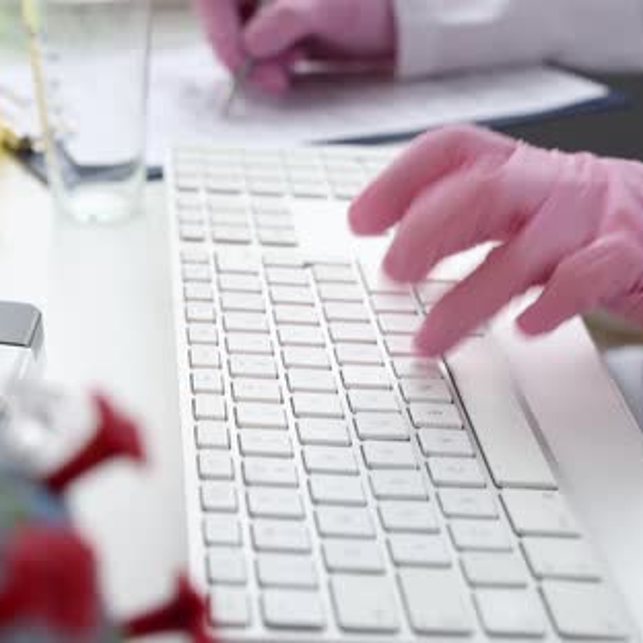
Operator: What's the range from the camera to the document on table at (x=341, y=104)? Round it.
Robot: 99cm
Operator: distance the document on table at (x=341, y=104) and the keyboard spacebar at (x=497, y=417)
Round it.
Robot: 37cm
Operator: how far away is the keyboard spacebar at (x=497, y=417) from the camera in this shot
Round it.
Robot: 65cm
